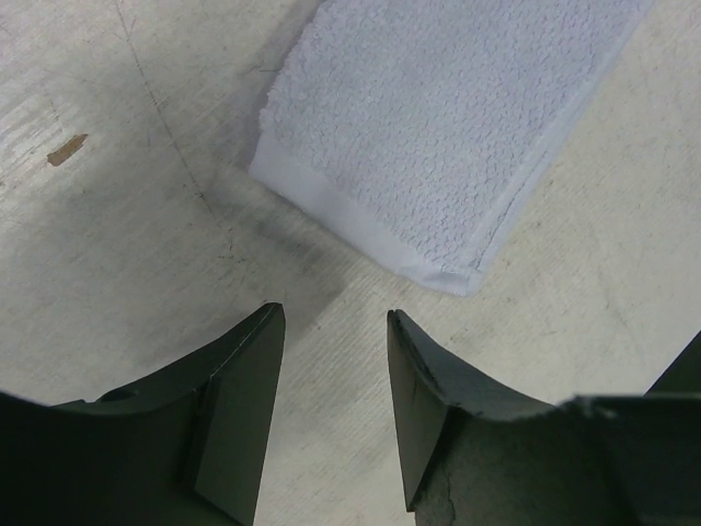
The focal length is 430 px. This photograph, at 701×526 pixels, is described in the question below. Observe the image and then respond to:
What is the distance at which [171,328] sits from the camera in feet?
0.484

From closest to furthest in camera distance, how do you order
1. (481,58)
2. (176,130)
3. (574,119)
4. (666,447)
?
(666,447), (176,130), (481,58), (574,119)

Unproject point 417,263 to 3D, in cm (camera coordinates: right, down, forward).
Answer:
(2.9, -0.2, 17.8)

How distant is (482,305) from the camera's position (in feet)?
0.686

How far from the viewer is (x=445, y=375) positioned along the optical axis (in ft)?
0.289

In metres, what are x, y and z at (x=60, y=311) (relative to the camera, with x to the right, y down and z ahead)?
(-0.089, 0.013, 0.131)

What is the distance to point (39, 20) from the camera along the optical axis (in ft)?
0.358

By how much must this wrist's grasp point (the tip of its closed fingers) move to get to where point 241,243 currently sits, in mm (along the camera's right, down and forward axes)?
(-32, -25, 0)

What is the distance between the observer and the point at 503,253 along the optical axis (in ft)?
0.669

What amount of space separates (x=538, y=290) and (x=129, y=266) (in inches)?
7.49

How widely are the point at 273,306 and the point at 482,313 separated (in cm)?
11.3

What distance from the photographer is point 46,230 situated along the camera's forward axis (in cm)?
12.3

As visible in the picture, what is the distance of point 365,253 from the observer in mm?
171

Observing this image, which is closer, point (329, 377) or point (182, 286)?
point (182, 286)

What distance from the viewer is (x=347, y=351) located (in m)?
0.183

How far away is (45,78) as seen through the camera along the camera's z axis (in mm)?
113

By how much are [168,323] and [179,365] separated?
60 millimetres

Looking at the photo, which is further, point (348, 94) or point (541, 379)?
point (541, 379)

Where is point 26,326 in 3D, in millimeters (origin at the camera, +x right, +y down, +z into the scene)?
(-97, 18, 129)

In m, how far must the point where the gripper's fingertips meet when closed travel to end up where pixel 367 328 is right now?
0.038

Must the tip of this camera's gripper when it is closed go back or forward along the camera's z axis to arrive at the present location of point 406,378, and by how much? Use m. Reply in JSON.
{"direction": "back", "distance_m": 0.047}

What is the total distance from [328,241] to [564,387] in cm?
19.1

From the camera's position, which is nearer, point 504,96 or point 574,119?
point 504,96

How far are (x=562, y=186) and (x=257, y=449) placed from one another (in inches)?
7.14

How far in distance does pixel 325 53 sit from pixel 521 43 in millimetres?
85

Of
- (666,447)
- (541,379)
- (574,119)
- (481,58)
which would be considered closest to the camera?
(666,447)

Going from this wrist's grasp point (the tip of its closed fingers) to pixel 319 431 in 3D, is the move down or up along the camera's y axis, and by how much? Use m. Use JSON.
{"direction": "down", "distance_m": 0.055}
